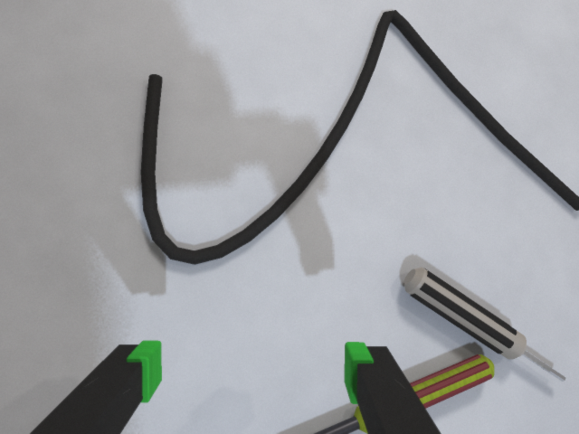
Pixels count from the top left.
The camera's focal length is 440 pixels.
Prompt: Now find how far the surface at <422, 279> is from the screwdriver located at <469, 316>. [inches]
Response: approx. 1.2in

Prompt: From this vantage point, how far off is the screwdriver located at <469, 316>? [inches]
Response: approx. 8.8in

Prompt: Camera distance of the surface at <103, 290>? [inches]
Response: approx. 8.0in

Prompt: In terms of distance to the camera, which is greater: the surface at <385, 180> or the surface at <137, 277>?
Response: the surface at <385, 180>

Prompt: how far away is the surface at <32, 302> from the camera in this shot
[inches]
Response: approx. 7.7in

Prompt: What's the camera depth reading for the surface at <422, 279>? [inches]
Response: approx. 8.7in

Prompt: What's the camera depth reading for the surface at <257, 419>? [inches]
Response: approx. 8.1in

